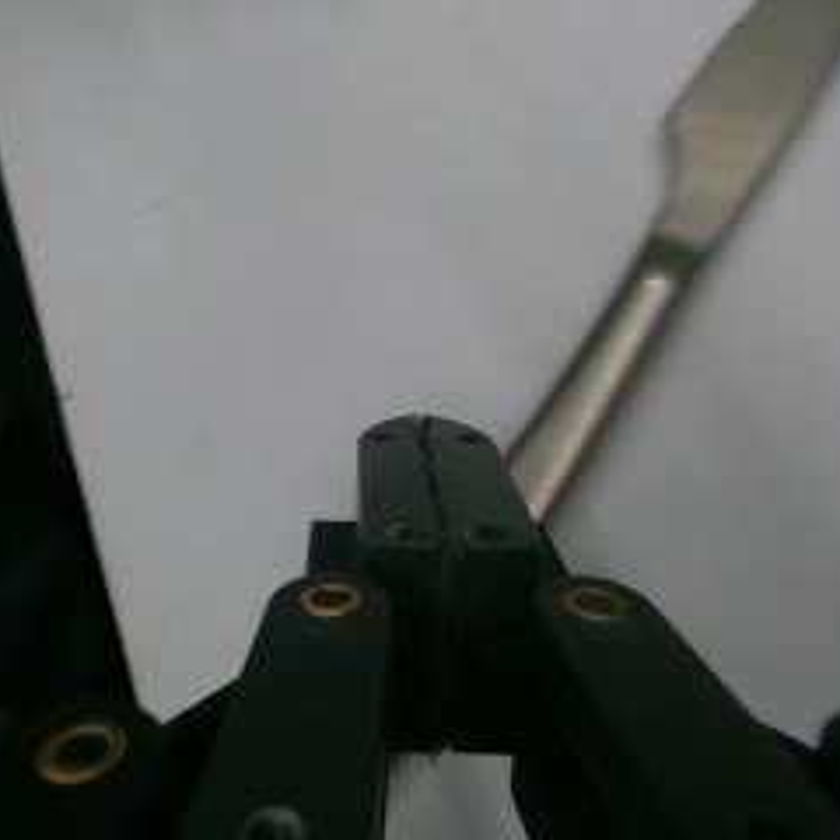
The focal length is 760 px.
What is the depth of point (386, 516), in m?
0.080
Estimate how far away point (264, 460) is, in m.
0.136
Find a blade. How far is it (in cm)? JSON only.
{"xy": [754, 92], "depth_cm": 14.0}
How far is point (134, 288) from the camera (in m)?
0.158
